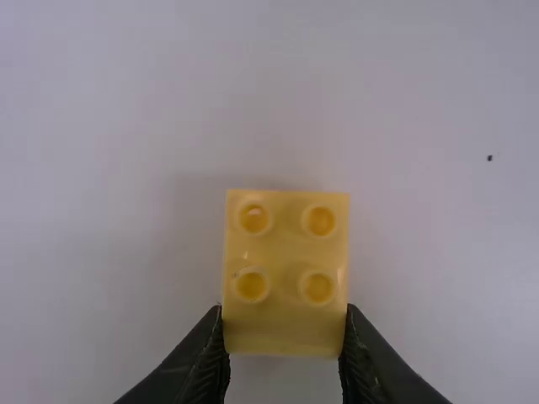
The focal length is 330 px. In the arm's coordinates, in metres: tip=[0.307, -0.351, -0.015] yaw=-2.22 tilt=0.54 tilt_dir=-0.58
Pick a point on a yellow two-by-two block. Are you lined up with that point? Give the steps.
Yellow two-by-two block: at (285, 273)
Where the gripper would land: (278, 324)
Error right in the image ~ 0.002 m
Error up in the image ~ 0.015 m
Image right, in the arm's axes = (cos(yaw), sin(yaw)) = (cos(-2.22), sin(-2.22)) = (-0.605, -0.797)
Image up, in the arm's axes = (-sin(yaw), cos(yaw)) = (0.797, -0.605)
Move = error right * image right + error up * image up = 0.002 * (-0.605, -0.797) + 0.015 * (0.797, -0.605) = (0.011, -0.011) m
Goal = tip + move = (0.307, -0.351) + (0.011, -0.011) = (0.318, -0.362) m
Length of the move = sqrt(0.011**2 + (-0.011)**2) = 0.016 m
Lined up (within 0.02 m)? 0.016 < 0.02, so yes
